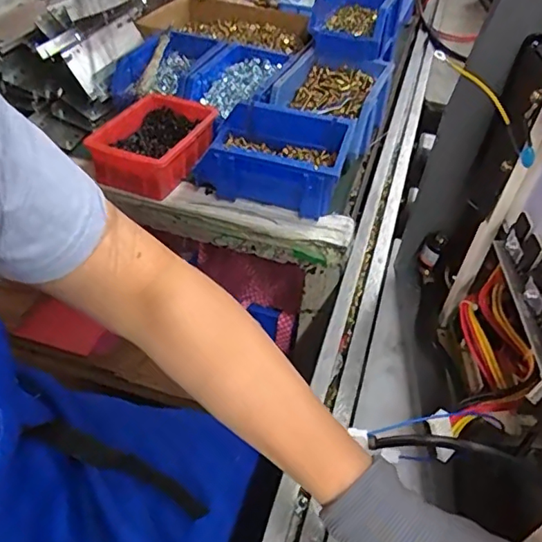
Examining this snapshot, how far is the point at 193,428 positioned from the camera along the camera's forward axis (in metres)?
0.54

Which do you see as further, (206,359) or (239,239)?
(239,239)

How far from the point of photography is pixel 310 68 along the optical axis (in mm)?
714

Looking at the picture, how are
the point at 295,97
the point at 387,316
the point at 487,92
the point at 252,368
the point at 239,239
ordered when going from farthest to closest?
the point at 295,97 → the point at 239,239 → the point at 387,316 → the point at 487,92 → the point at 252,368

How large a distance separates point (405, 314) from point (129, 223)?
0.939ft

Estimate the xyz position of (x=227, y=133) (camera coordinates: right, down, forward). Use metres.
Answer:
(-0.051, -0.163, 0.624)

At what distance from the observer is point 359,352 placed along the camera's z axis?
1.574ft

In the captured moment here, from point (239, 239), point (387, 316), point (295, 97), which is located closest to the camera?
point (387, 316)

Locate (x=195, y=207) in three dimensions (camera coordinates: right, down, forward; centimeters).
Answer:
(-8.3, -6.9, 57.5)

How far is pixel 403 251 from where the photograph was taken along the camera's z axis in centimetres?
54.4

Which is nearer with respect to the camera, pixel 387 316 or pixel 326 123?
pixel 387 316

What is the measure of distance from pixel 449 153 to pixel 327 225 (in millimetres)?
155

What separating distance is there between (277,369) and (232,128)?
367 millimetres

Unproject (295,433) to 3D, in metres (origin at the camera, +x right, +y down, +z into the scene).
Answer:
(0.015, 0.097, 0.315)

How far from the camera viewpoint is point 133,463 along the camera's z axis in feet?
1.49

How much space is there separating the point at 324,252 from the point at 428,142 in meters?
0.36

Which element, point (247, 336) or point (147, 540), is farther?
point (147, 540)

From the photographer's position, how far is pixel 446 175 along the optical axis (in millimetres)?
470

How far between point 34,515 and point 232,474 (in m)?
0.19

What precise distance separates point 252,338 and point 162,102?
408 millimetres

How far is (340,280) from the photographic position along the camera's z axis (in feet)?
1.77

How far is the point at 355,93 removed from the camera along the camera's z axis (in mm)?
692

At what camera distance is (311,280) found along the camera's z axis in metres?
0.58
